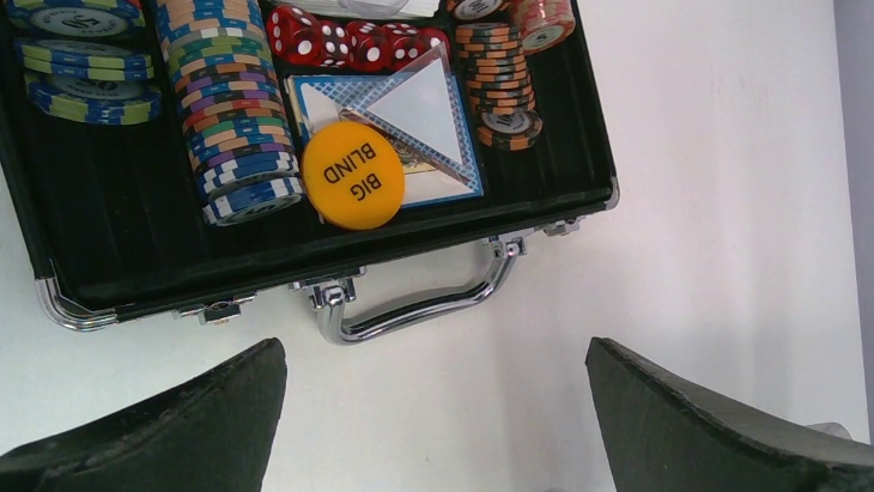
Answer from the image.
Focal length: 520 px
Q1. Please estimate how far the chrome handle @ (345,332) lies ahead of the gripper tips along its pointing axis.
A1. 63 millimetres

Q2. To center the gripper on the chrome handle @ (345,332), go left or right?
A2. left

